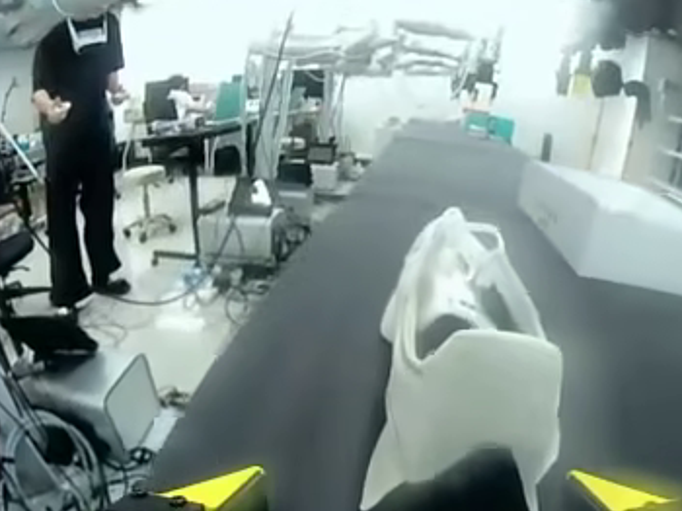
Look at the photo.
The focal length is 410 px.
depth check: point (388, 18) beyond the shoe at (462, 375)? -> yes
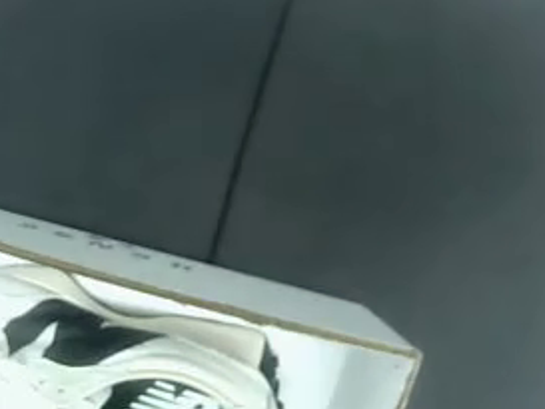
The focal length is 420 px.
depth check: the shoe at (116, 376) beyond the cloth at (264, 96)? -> no
